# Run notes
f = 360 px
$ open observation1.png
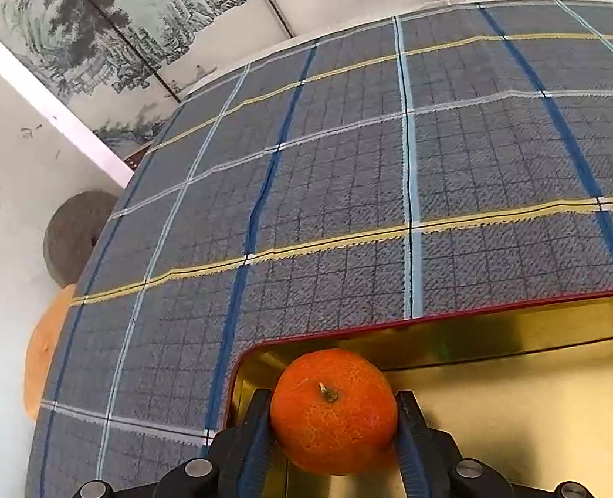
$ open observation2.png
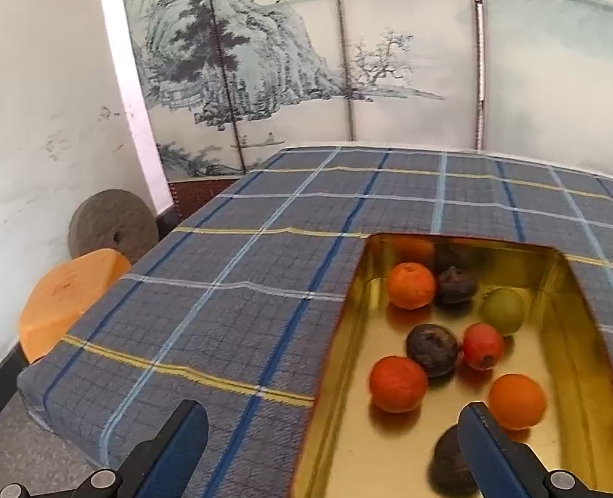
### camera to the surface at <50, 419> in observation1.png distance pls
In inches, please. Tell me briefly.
About 9.5 inches.

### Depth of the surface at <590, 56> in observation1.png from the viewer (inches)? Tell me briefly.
Close to 7.9 inches.

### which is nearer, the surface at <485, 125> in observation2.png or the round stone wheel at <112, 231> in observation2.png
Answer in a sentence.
The surface at <485, 125> in observation2.png is closer.

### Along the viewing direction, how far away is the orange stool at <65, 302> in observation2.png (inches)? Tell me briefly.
Roughly 27.1 inches from the viewpoint.

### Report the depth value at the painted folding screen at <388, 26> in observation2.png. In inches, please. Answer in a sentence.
The painted folding screen at <388, 26> in observation2.png sits about 37.6 inches away.

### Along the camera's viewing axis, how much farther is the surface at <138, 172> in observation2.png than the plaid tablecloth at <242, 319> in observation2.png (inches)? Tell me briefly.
Approximately 54.0 inches.

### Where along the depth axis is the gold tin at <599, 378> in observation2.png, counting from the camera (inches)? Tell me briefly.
Approximately 6.3 inches.

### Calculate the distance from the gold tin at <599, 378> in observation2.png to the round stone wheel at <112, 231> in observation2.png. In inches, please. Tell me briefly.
Best guess: 66.5 inches.

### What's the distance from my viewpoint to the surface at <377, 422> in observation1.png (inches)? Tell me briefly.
Close to 3.5 inches.

